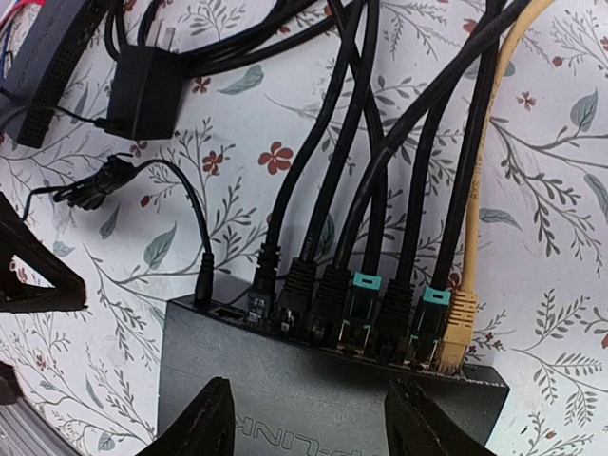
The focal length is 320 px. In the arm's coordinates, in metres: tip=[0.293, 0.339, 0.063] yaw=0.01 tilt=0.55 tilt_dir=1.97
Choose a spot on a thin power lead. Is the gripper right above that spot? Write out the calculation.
Thin power lead: pixel (201, 283)
Going straight down, the gripper lands at: (326, 360)
Offset right in the image ≈ -0.060 m
Offset up in the image ≈ 0.030 m
Image right, in the arm's axes = (cos(yaw), sin(yaw)) = (cos(0.01), sin(0.01)) = (1.000, 0.010)
Image up, in the arm's axes = (-sin(yaw), cos(yaw)) = (-0.010, 1.000)
Move = offset right * image right + offset up * image up = -0.060 * (1.000, 0.010) + 0.030 * (-0.010, 1.000) = (-0.060, 0.029) m
New position = tip + move = (0.293, 0.339) + (-0.060, 0.029) = (0.233, 0.368) m
Distance to move = sqrt((-0.060)^2 + 0.029^2) = 0.067 m
Lined up (within 0.02 m)? 0.067 >= 0.02, so no
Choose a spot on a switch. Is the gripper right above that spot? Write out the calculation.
Switch: pixel (323, 400)
Going straight down, the gripper lands at: (326, 360)
Offset right in the image ≈ -0.002 m
Offset up in the image ≈ -0.019 m
Image right, in the arm's axes = (cos(yaw), sin(yaw)) = (cos(0.01), sin(0.01)) = (1.000, 0.010)
Image up, in the arm's axes = (-sin(yaw), cos(yaw)) = (-0.010, 1.000)
Move = offset right * image right + offset up * image up = -0.002 * (1.000, 0.010) + (-0.019) * (-0.010, 1.000) = (-0.002, -0.019) m
New position = tip + move = (0.293, 0.339) + (-0.002, -0.019) = (0.291, 0.320) m
Distance to move = sqrt((-0.002)^2 + (-0.019)^2) = 0.019 m
Lined up (within 0.02 m)? 0.019 < 0.02, so yes
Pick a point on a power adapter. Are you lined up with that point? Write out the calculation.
Power adapter: pixel (143, 90)
Going straight down, the gripper lands at: (326, 360)
Offset right in the image ≈ -0.086 m
Offset up in the image ≈ 0.124 m
Image right, in the arm's axes = (cos(yaw), sin(yaw)) = (cos(0.01), sin(0.01)) = (1.000, 0.010)
Image up, in the arm's axes = (-sin(yaw), cos(yaw)) = (-0.010, 1.000)
Move = offset right * image right + offset up * image up = -0.086 * (1.000, 0.010) + 0.124 * (-0.010, 1.000) = (-0.087, 0.123) m
New position = tip + move = (0.293, 0.339) + (-0.087, 0.123) = (0.206, 0.462) m
Distance to move = sqrt((-0.087)^2 + 0.123^2) = 0.151 m
Lined up (within 0.02 m)? 0.151 >= 0.02, so no
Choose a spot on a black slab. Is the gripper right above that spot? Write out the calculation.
Black slab: pixel (47, 48)
Going straight down, the gripper lands at: (326, 360)
Offset right in the image ≈ -0.226 m
Offset up in the image ≈ 0.212 m
Image right, in the arm's axes = (cos(yaw), sin(yaw)) = (cos(0.01), sin(0.01)) = (1.000, 0.010)
Image up, in the arm's axes = (-sin(yaw), cos(yaw)) = (-0.010, 1.000)
Move = offset right * image right + offset up * image up = -0.226 * (1.000, 0.010) + 0.212 * (-0.010, 1.000) = (-0.228, 0.210) m
New position = tip + move = (0.293, 0.339) + (-0.228, 0.210) = (0.065, 0.549) m
Distance to move = sqrt((-0.228)^2 + 0.210^2) = 0.310 m
Lined up (within 0.02 m)? 0.310 >= 0.02, so no
